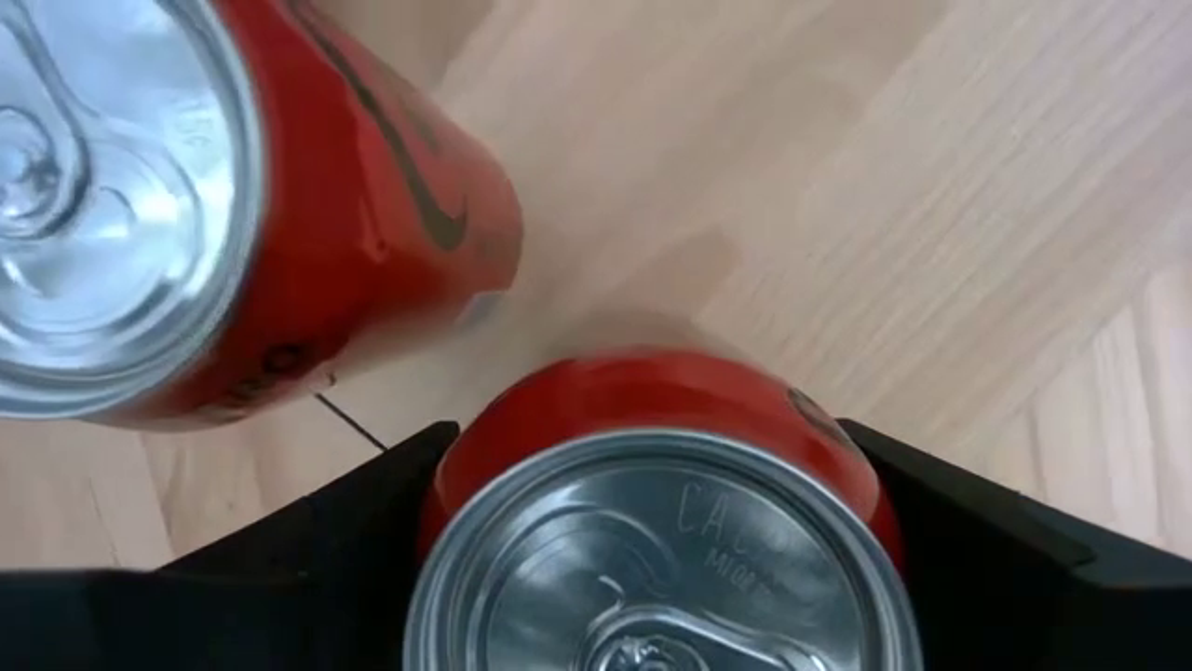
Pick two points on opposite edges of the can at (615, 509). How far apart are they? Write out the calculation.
Actual size: about 6.1 cm
Opposite edges: (423, 509), (889, 509)
Apparent size = 889 - 423 = 466 px
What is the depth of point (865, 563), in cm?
6.9
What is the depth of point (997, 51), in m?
0.17
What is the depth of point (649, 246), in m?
0.18
